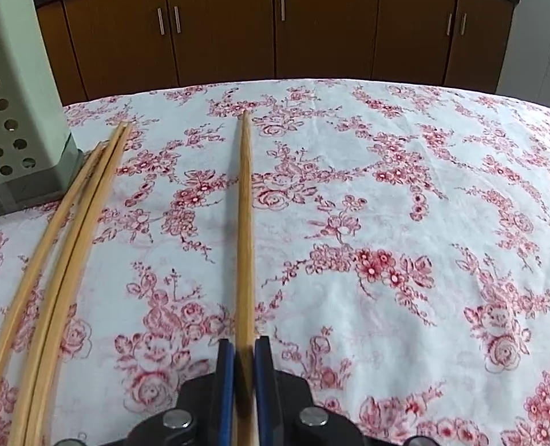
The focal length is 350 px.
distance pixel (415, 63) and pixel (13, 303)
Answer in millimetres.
Around 1562 millimetres.

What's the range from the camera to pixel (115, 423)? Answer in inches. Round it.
Around 4 inches.

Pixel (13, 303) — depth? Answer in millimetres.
Around 127 millimetres.

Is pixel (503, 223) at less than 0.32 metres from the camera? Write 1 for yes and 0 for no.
1

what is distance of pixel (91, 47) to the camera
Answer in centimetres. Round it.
Around 103 centimetres.

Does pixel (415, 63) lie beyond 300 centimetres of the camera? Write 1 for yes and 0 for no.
0

